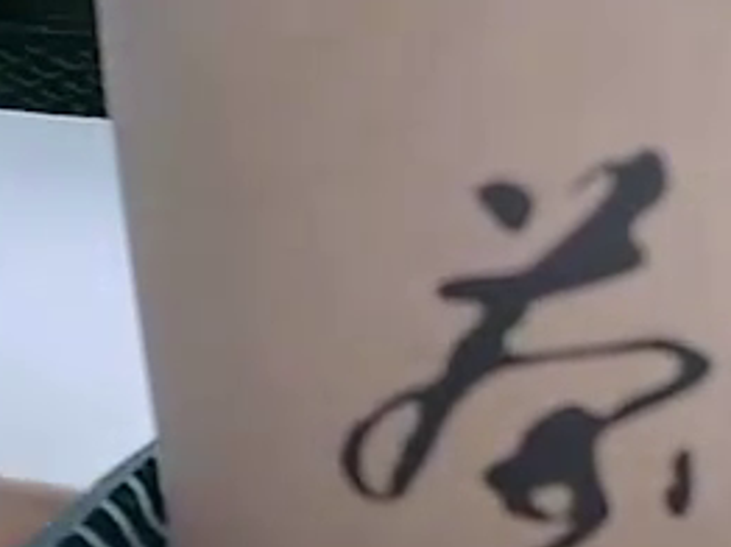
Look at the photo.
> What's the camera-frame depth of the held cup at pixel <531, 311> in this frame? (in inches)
3.0
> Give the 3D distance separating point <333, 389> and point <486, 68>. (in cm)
2.4
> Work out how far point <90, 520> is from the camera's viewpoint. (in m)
0.108
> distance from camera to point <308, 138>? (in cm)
7.4
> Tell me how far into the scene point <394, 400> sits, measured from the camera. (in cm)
8.0
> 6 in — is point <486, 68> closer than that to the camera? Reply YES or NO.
YES
